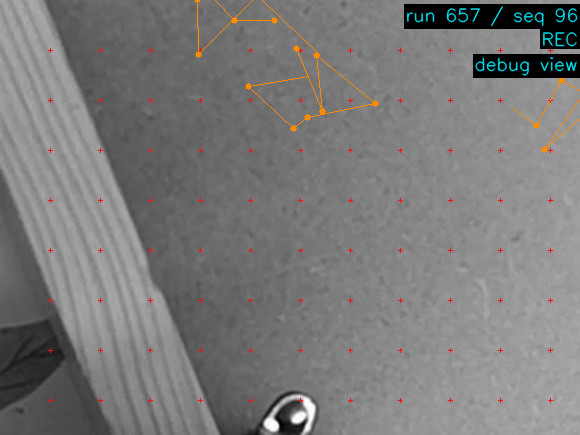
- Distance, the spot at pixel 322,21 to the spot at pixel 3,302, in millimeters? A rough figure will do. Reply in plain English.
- Around 76 millimeters, point to point.
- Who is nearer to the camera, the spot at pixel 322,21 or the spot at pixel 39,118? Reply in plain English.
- The nearer one is the spot at pixel 39,118.
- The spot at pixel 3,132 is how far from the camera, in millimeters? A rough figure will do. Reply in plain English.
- 91 millimeters, roughly.
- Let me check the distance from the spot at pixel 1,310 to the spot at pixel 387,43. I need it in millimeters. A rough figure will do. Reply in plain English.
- Estimated: 86 millimeters.
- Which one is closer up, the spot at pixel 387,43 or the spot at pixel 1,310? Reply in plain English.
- That would be the spot at pixel 1,310.
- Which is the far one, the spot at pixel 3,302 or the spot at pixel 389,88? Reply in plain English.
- The spot at pixel 389,88 is more distant.
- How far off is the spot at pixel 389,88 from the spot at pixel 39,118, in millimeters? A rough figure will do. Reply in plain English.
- ~67 millimeters
